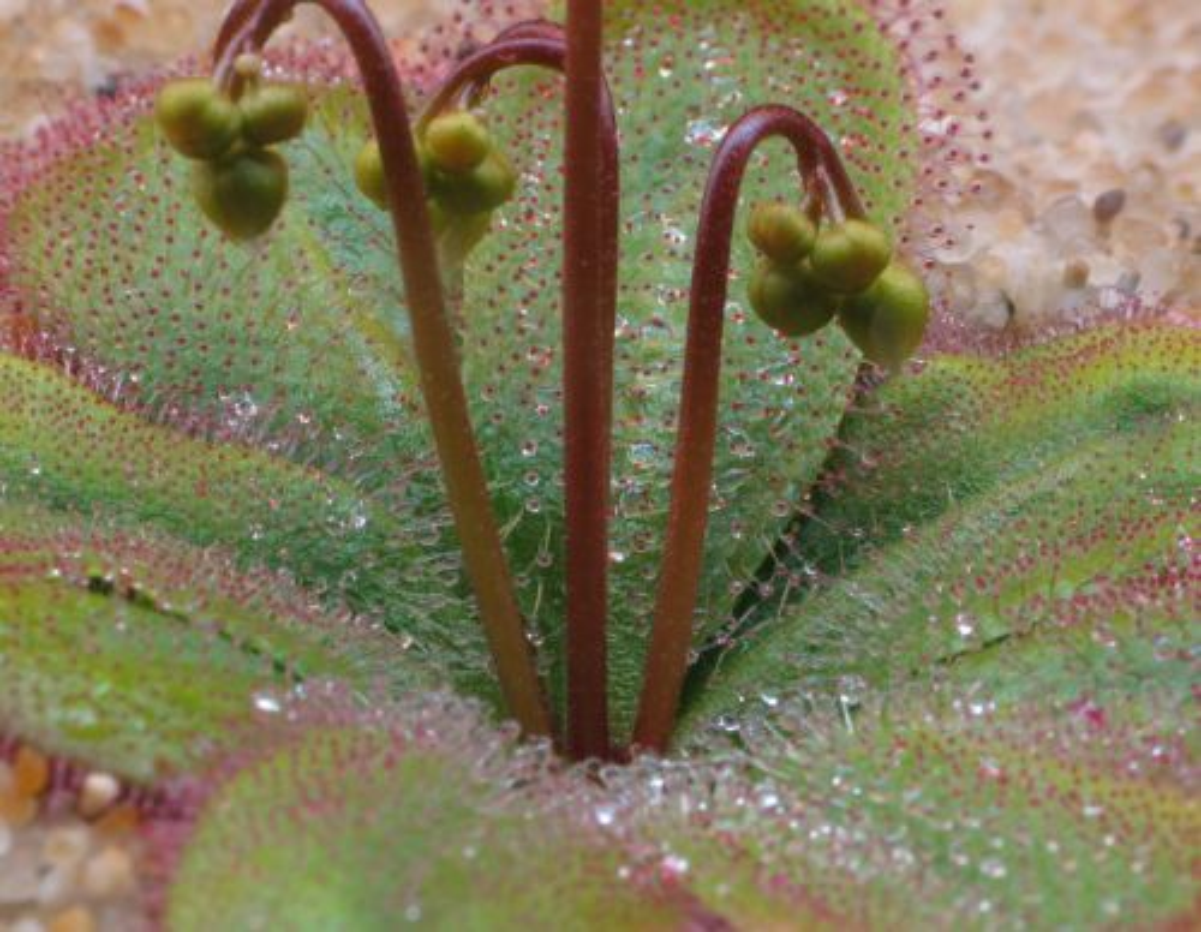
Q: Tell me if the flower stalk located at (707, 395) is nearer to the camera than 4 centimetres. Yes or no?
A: No.
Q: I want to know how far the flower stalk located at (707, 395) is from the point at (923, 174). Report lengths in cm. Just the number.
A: 2.5
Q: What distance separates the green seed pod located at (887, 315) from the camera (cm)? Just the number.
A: 10.5
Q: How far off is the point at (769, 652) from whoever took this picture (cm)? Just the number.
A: 11.7
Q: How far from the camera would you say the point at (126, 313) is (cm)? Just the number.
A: 12.3
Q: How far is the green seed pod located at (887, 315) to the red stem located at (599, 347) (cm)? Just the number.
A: 1.1
